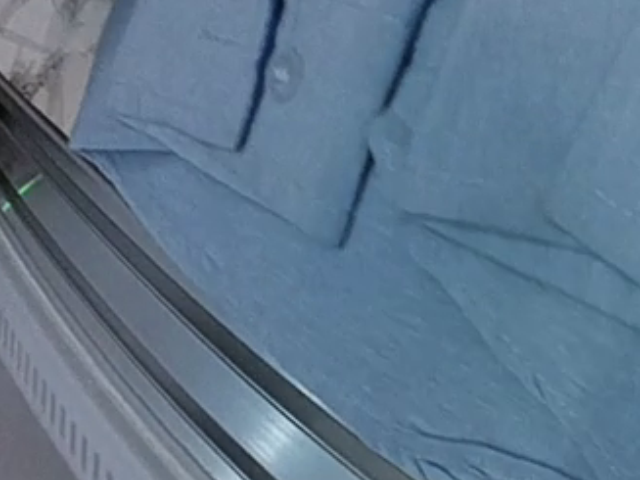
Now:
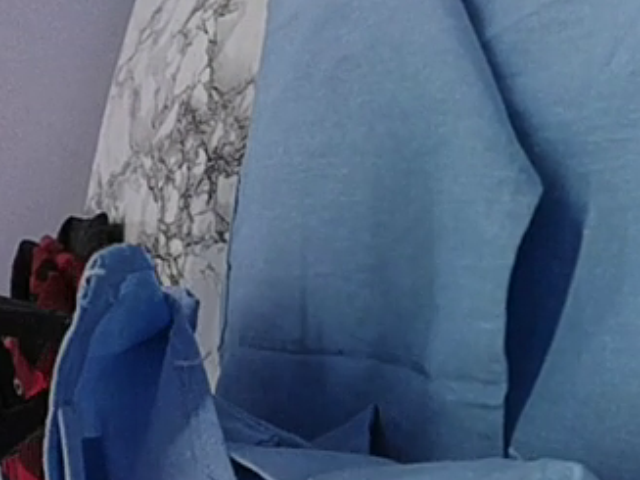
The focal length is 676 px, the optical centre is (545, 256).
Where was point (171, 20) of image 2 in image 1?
out of view
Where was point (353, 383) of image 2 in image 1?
out of view
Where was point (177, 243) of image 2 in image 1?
out of view
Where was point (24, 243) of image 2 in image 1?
out of view
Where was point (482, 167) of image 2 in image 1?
out of view
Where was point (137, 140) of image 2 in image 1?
out of view
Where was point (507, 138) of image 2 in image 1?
out of view
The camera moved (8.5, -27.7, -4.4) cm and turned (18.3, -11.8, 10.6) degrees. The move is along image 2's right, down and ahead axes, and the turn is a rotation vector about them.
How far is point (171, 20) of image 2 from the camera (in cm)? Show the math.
Same point in image 1: out of view, so can't triangulate
Depth ≈ 44.7 cm
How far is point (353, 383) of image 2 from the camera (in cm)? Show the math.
Same point in image 1: out of view, so can't triangulate
Depth ≈ 20.3 cm
